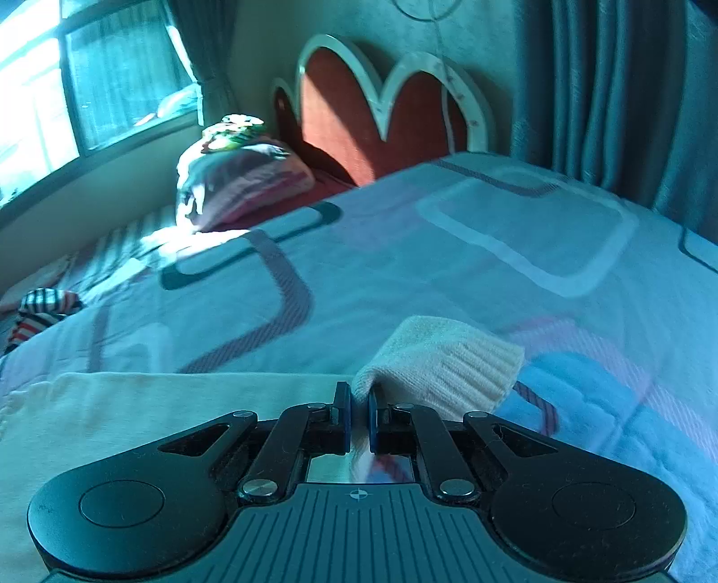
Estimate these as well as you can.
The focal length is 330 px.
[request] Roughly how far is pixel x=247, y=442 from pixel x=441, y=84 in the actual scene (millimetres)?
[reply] 815
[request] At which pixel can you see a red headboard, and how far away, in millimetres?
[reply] x=359, y=117, 980 millimeters
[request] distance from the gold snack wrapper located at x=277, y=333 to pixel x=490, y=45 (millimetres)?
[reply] not visible
